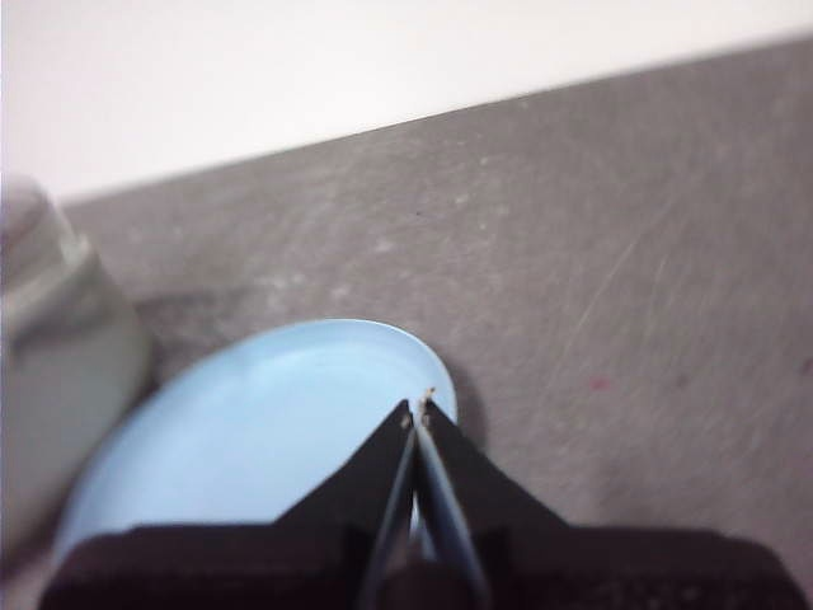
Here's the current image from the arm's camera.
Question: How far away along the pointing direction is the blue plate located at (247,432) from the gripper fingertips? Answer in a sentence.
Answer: Only counting the approach direction, the blue plate is forward of the fingertip plane by 0.166 metres.

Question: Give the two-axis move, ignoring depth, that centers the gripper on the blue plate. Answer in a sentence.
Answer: Pointing the fingers straight at the blue plate calls for a shift of 0.097 metres to the left and 0.117 metres down.

